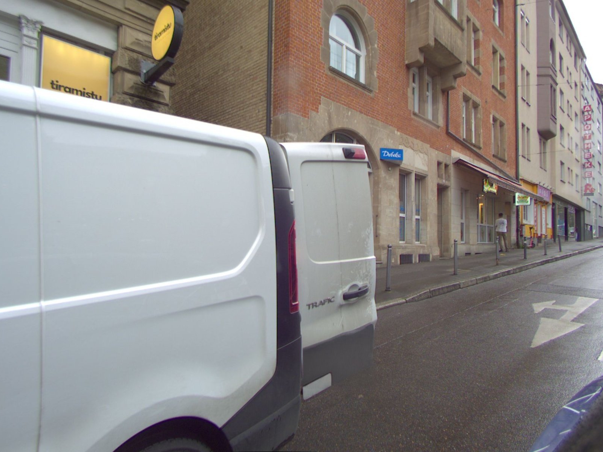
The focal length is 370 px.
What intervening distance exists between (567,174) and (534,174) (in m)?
9.15

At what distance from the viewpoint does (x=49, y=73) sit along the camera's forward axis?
1.18 metres

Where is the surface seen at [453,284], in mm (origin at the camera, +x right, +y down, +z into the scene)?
(3400, 1267, 8703)

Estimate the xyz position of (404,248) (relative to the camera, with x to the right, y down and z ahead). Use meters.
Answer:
(3.25, 0.67, 12.26)

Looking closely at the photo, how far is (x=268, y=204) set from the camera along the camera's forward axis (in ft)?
5.38

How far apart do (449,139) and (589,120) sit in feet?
114

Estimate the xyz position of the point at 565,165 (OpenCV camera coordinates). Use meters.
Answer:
(20.30, -4.52, 30.46)

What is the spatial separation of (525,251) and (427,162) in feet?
28.9

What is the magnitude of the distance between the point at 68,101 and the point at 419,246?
12.9m

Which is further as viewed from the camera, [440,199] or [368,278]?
[440,199]

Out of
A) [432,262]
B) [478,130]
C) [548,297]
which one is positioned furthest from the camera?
[478,130]

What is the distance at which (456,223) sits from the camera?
50.7 feet

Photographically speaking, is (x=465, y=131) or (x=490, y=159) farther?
(x=490, y=159)

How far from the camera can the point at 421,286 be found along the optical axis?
26.5ft

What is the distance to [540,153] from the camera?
25815 millimetres

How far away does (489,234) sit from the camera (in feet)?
62.6

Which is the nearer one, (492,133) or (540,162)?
(492,133)

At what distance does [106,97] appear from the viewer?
1.17 meters

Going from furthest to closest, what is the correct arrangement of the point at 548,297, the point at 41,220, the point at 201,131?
the point at 548,297 → the point at 201,131 → the point at 41,220

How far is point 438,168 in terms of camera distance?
14858mm

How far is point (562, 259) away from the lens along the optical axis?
16974 mm

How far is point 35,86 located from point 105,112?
259 mm

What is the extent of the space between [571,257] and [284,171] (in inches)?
809
